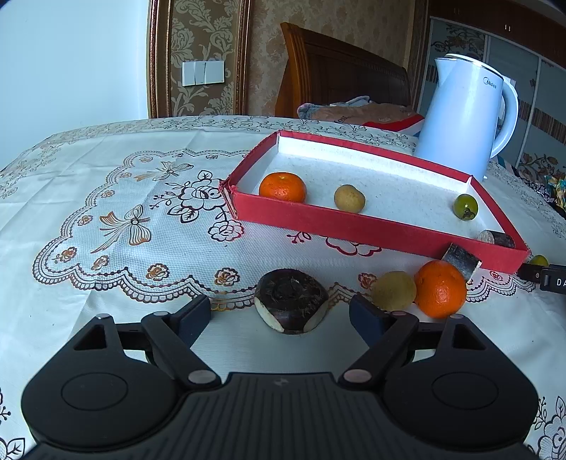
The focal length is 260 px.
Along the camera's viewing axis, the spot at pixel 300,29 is 98.2 centimetres out.
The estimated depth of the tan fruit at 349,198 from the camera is 24.7 centimetres.
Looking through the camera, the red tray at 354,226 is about 21.4 centimetres away.
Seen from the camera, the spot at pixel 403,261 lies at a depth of 21.3 centimetres.
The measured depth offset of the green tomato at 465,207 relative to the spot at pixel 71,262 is 9.2 centimetres.
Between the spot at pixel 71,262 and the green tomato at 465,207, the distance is 41.6 centimetres.
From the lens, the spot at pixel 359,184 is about 32.2 centimetres away.
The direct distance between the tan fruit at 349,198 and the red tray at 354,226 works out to 4.4 centimetres.
